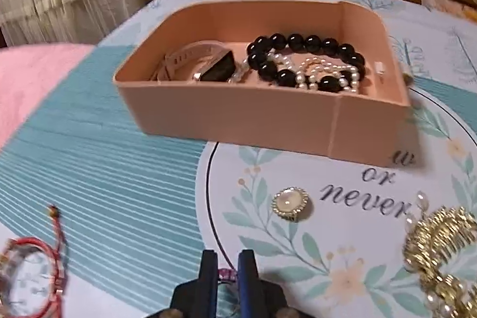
With scissors working up from the picture's bottom, which of the round pearl brooch or the pink stone do they reach first?
the pink stone
If the picture were flipped upside down, would the pink stone be below the round pearl brooch?
no
